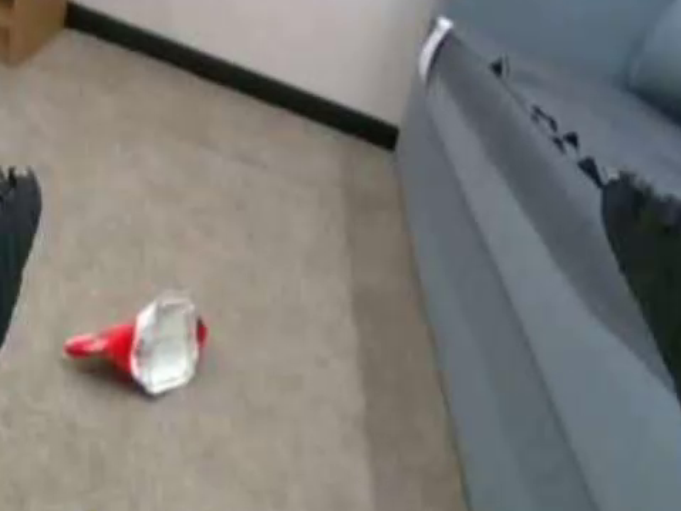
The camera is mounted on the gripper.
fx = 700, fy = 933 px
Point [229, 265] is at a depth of 1.022 meters.
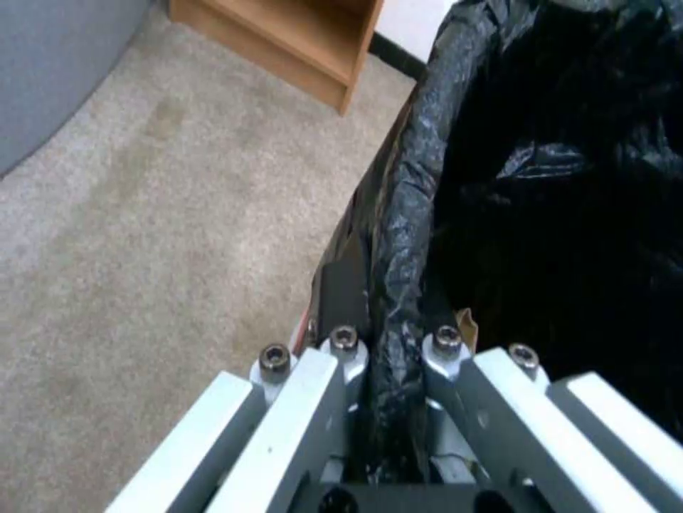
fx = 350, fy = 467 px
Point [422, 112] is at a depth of 0.114 meters.
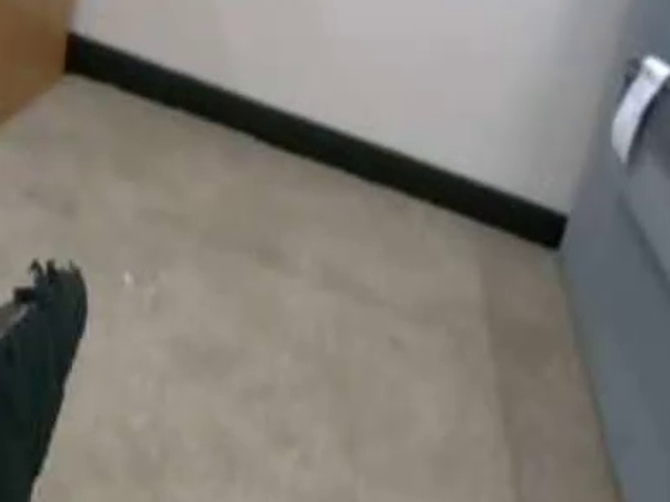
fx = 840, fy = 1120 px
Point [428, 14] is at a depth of 1.297 meters.
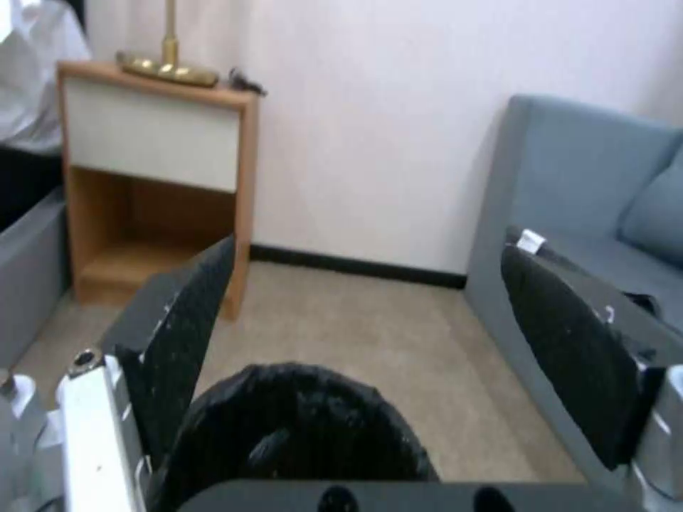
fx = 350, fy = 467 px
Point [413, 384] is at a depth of 0.884 meters.
